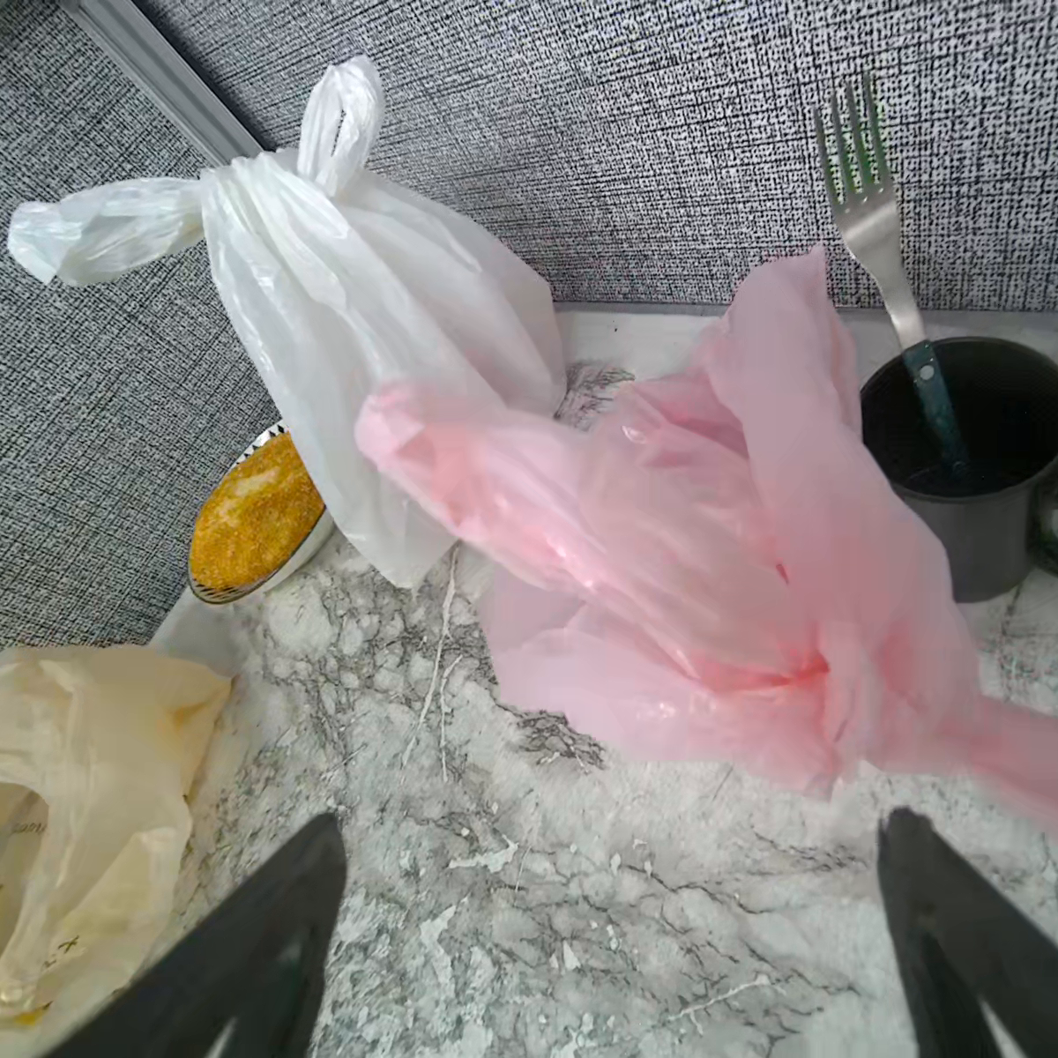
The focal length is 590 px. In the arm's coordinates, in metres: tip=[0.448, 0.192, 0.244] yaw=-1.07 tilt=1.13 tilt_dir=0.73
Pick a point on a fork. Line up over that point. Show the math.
Fork: at (860, 189)
Spot straight below the gripper: (831, 925)
Error right in the picture ≈ 0.081 m
Error up in the picture ≈ 0.234 m
Picture right, in the arm's axes = (cos(yaw), sin(yaw)) = (cos(-1.07), sin(-1.07)) = (0.480, -0.877)
Picture up, in the arm's axes = (-sin(yaw), cos(yaw)) = (0.877, 0.480)
Move = error right × picture right + error up × picture up = 0.081 × (0.480, -0.877) + 0.234 × (0.877, 0.480) = (0.244, 0.041) m
New position = tip + move = (0.448, 0.192) + (0.244, 0.041) = (0.692, 0.233) m
Length of the move = √(0.244² + 0.041²) = 0.247 m
Lined up already (within 0.02 m)? 0.247 ≥ 0.02, so no
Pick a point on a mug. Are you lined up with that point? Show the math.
Mug: at (984, 509)
Spot straight below the gripper: (831, 925)
Error right in the picture ≈ 0.096 m
Error up in the picture ≈ 0.123 m
Picture right, in the arm's axes = (cos(yaw), sin(yaw)) = (cos(-1.07), sin(-1.07)) = (0.480, -0.877)
Picture up, in the arm's axes = (-sin(yaw), cos(yaw)) = (0.877, 0.480)
Move = error right × picture right + error up × picture up = 0.096 × (0.480, -0.877) + 0.123 × (0.877, 0.480) = (0.154, -0.025) m
New position = tip + move = (0.448, 0.192) + (0.154, -0.025) = (0.602, 0.167) m
Length of the move = √(0.154² + (-0.025)²) = 0.156 m
Lined up (within 0.02 m)? 0.156 ≥ 0.02, so no
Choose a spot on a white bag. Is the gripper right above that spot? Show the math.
White bag: at (367, 288)
Spot straight below the gripper: (831, 925)
Error right in the picture ≈ -0.201 m
Error up in the picture ≈ 0.313 m
Picture right, in the arm's axes = (cos(yaw), sin(yaw)) = (cos(-1.07), sin(-1.07)) = (0.480, -0.877)
Picture up, in the arm's axes = (-sin(yaw), cos(yaw)) = (0.877, 0.480)
Move = error right × picture right + error up × picture up = -0.201 × (0.480, -0.877) + 0.313 × (0.877, 0.480) = (0.178, 0.327) m
New position = tip + move = (0.448, 0.192) + (0.178, 0.327) = (0.626, 0.519) m
Length of the move = √(0.178² + 0.327²) = 0.372 m
Lined up (within 0.02 m)? 0.372 ≥ 0.02, so no
